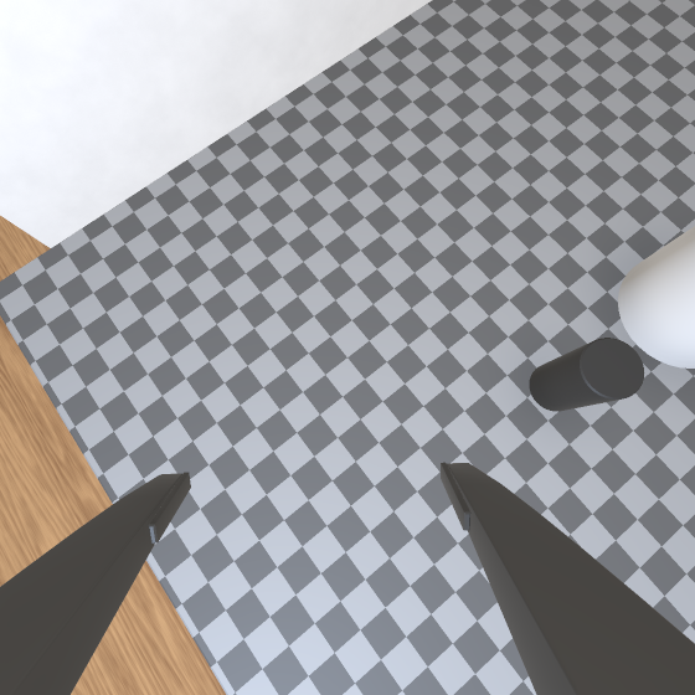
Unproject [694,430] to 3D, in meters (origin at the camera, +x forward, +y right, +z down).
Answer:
(0.274, 0.231, 0.055)

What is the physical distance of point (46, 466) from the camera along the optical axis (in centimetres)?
99.9

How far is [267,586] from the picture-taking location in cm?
25.8

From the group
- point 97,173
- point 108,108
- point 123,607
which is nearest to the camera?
point 108,108

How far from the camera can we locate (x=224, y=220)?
32.2 centimetres

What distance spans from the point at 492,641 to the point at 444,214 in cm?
28.9

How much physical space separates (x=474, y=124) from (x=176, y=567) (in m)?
0.394

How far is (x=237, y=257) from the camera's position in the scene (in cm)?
31.4

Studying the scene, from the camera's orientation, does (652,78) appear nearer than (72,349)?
No

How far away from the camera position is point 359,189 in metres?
0.325

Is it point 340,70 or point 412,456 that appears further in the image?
point 340,70

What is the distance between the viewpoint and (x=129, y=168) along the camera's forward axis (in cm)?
53.2

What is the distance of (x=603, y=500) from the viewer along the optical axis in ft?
0.870

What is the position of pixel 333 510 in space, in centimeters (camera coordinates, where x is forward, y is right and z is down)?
(26.8, -0.9, 10.6)

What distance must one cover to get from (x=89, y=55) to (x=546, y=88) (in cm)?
43.2

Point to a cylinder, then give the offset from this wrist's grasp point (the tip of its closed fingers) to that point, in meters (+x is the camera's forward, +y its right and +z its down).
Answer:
(588, 376), offset (0.074, 0.138, -0.029)

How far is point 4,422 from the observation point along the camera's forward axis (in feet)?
3.370

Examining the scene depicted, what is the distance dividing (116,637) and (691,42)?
1327 mm
